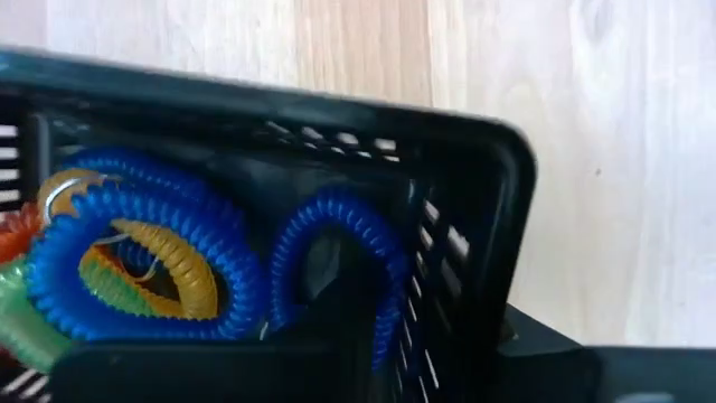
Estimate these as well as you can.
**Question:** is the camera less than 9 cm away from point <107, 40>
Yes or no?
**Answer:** No.

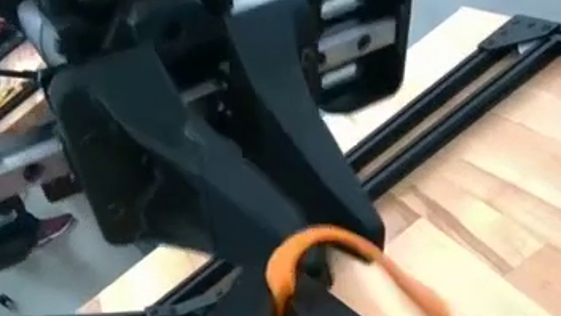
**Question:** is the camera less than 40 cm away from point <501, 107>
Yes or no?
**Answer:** No.

